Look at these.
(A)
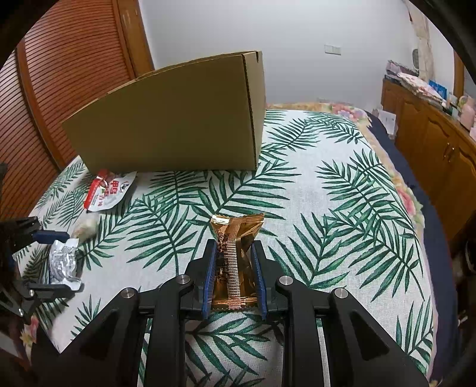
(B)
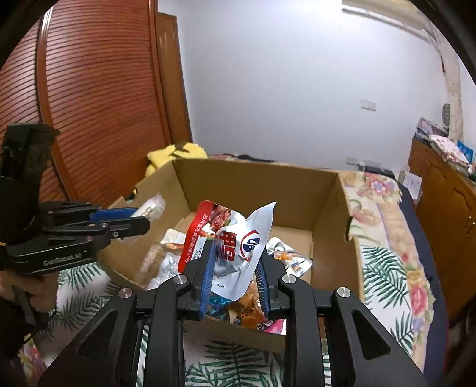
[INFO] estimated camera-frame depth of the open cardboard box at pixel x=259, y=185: 12.0 inches
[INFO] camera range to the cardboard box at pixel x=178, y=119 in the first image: 6.5 inches
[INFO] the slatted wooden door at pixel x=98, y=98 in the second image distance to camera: 22.5 inches
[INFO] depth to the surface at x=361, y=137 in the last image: 55.9 inches
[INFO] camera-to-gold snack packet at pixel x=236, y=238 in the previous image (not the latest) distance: 4.4 inches
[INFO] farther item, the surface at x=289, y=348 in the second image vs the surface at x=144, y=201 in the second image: The surface at x=144, y=201 in the second image
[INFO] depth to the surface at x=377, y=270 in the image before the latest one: 3.9 inches
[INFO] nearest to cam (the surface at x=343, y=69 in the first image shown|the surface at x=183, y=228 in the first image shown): The surface at x=183, y=228 in the first image shown
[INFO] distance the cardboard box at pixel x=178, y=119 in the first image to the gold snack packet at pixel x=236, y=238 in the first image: 5.1 inches
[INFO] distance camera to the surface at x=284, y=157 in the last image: 74.5 inches
